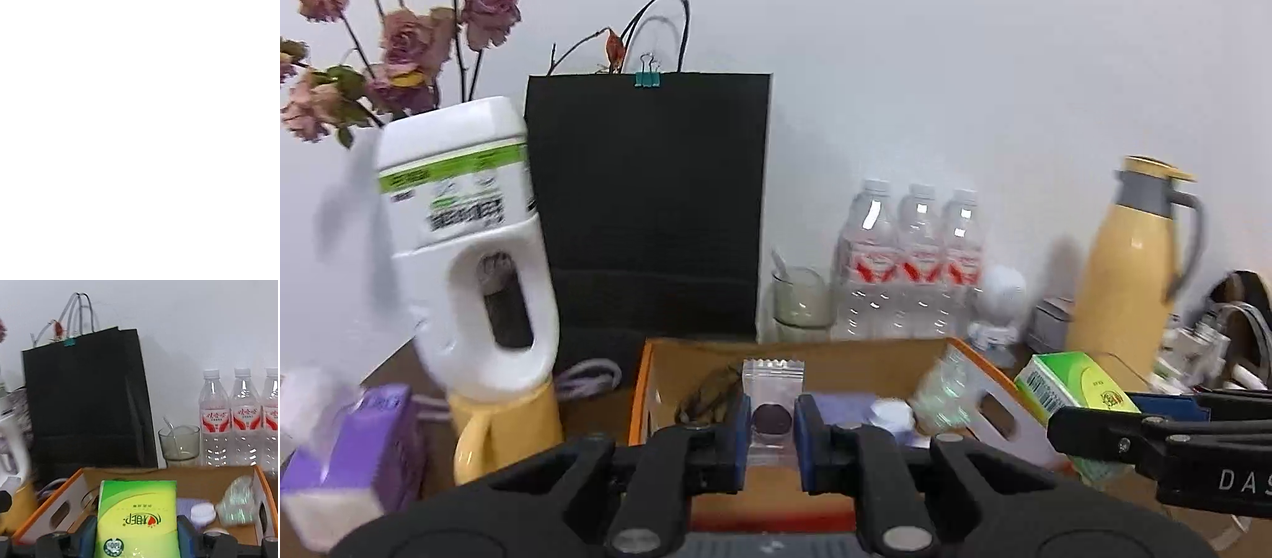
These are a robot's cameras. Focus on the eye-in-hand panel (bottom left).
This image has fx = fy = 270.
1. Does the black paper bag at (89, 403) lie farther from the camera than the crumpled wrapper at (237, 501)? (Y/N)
Y
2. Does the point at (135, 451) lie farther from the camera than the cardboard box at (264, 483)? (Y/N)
Y
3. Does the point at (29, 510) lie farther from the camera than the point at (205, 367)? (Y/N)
N
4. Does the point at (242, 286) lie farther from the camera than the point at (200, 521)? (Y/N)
Y
